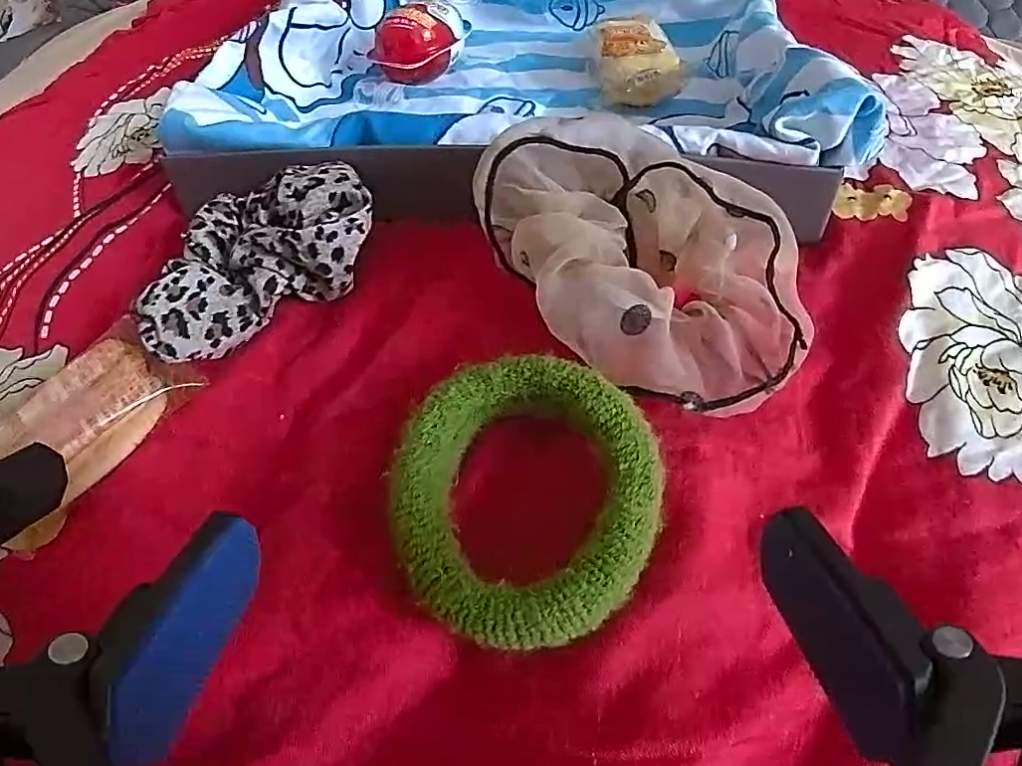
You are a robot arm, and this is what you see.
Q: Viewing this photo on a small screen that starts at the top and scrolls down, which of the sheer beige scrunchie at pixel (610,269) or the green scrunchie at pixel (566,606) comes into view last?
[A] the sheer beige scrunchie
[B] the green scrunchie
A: B
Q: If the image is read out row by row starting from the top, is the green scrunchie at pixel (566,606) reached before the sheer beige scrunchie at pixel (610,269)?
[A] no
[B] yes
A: A
